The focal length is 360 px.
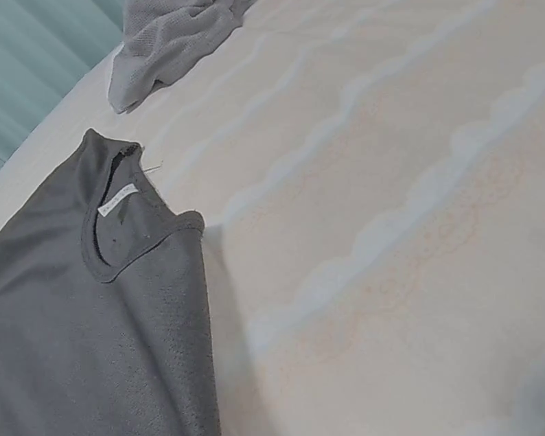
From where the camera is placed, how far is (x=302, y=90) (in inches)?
9.28

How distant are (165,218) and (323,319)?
0.413 ft

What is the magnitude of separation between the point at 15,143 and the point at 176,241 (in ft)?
5.487

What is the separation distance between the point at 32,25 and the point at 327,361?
1.693m

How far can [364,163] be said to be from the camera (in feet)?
0.544

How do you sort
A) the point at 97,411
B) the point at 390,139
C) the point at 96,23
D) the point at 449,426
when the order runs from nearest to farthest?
the point at 449,426
the point at 97,411
the point at 390,139
the point at 96,23

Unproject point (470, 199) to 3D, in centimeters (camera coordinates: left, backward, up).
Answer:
(-7.1, -12.6, 1.0)

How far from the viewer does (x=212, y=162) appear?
0.232 meters

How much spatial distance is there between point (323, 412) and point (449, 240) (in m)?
0.072

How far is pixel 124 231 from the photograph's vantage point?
0.734 ft

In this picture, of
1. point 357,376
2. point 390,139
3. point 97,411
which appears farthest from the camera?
point 390,139

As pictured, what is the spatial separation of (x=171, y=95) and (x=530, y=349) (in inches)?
14.44

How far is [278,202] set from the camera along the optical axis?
177 mm

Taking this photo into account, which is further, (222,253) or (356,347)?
(222,253)

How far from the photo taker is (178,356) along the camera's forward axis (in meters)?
0.120

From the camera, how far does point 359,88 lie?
8.11 inches

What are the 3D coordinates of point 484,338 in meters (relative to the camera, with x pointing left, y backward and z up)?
(-0.063, -0.093, -0.031)

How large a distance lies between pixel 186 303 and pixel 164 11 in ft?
1.240

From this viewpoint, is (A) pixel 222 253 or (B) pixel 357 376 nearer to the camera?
(B) pixel 357 376

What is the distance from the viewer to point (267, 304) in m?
0.139

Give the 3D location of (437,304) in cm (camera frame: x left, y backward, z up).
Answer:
(-5.3, -10.7, -2.4)

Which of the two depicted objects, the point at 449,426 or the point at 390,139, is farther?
the point at 390,139

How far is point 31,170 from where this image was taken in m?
0.616
